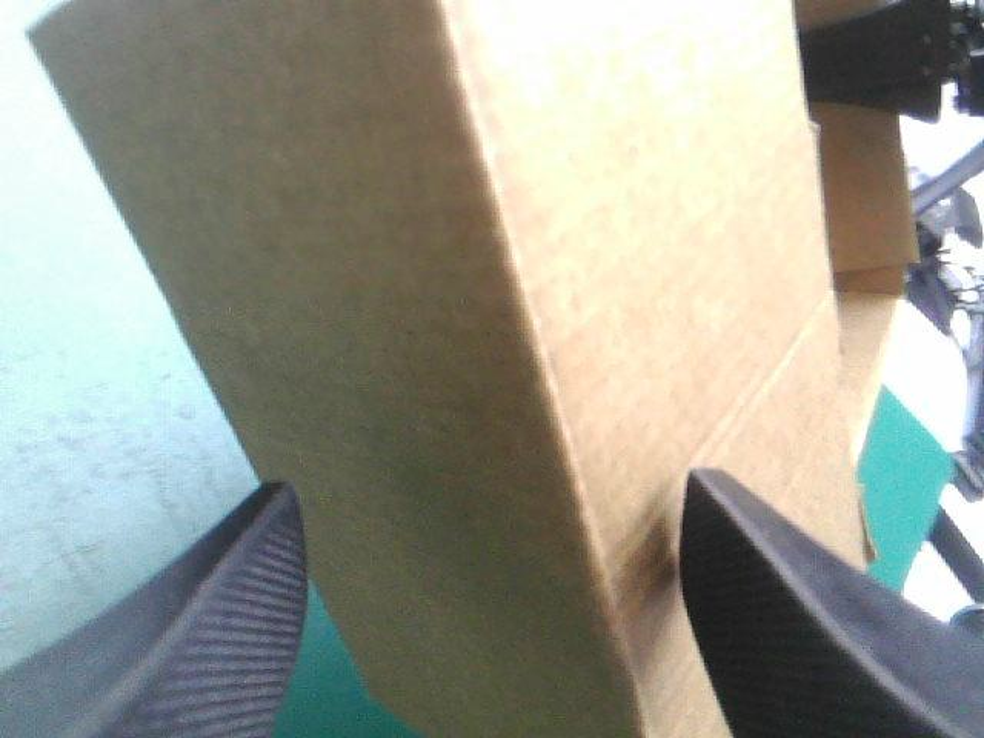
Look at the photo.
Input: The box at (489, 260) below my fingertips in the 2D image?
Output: No.
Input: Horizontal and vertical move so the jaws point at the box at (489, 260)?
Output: Shift 0.001 m left and 0.047 m up.
